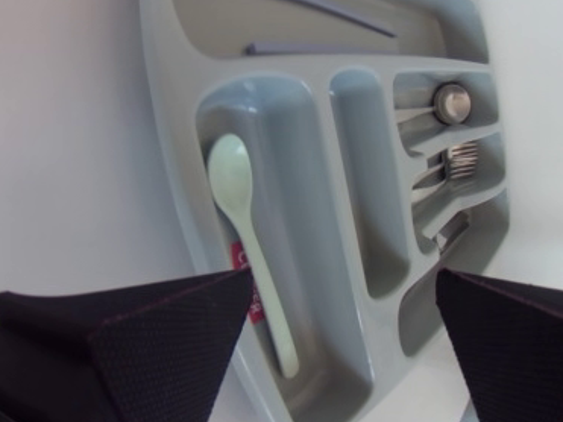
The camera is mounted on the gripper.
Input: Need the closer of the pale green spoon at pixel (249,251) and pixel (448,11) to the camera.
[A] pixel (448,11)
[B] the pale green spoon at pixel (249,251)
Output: B
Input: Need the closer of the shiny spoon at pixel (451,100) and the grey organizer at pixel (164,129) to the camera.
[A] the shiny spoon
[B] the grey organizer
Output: B
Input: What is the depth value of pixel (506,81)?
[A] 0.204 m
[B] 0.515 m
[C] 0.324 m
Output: B
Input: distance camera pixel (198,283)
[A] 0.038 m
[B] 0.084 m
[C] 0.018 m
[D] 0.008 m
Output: B
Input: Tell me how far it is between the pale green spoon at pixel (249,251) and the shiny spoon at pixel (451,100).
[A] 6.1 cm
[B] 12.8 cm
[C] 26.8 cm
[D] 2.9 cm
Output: C
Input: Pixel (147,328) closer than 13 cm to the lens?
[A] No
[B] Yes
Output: B
